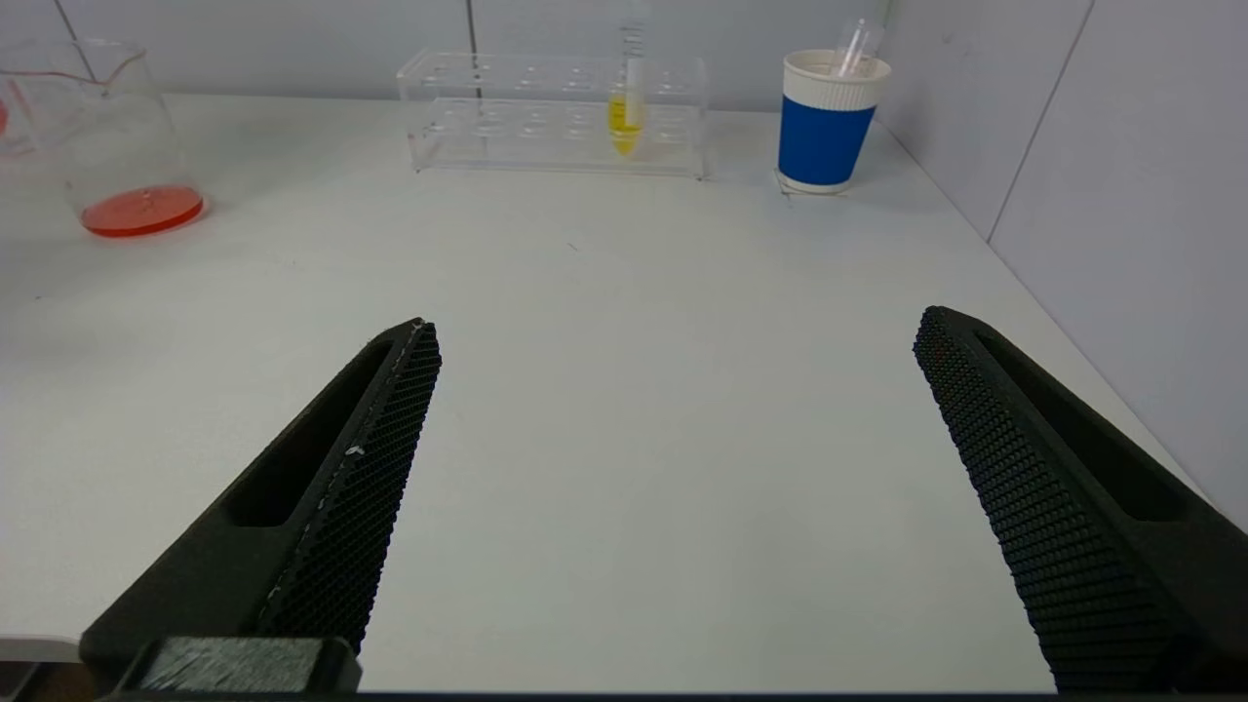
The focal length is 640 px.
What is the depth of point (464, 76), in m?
0.650
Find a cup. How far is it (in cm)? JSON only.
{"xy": [830, 100], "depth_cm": 45.0}
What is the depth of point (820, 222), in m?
0.466
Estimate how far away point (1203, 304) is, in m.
0.279
